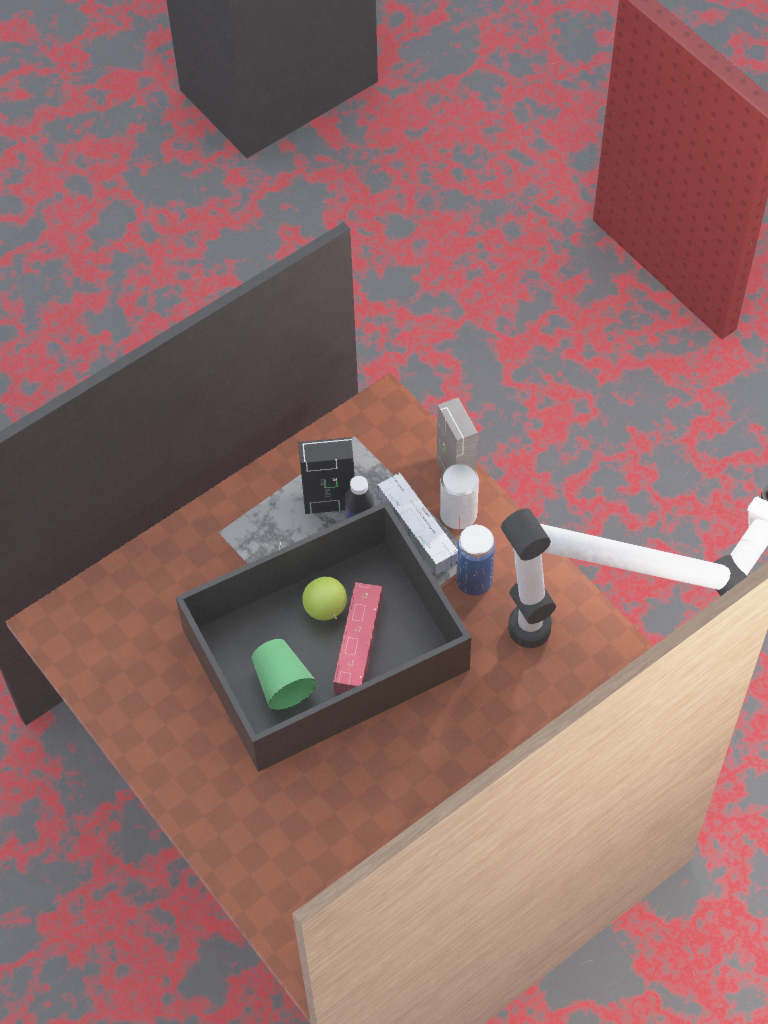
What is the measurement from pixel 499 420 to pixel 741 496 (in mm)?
558

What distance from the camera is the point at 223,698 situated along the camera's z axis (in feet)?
10.526

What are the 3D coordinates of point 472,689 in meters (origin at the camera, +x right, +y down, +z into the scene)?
(0.150, 0.301, 3.269)

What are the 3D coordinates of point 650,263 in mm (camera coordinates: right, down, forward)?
(619, -577, 4482)

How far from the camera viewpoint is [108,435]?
338.4cm

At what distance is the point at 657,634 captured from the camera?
158.47 inches

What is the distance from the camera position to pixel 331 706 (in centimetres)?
313.0

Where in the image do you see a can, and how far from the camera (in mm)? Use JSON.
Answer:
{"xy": [459, 496], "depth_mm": 3330}

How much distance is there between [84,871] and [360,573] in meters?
0.899

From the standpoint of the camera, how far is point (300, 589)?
336.8 centimetres

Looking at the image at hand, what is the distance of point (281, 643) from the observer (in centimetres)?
323.5

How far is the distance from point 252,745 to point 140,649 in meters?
0.323

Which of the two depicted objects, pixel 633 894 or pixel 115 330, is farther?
pixel 115 330

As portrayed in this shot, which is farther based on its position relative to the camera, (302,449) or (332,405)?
(332,405)

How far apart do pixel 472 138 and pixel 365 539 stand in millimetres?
1689

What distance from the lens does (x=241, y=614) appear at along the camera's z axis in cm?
334.5

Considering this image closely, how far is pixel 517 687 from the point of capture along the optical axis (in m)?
3.269

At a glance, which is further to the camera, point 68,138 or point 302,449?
point 68,138
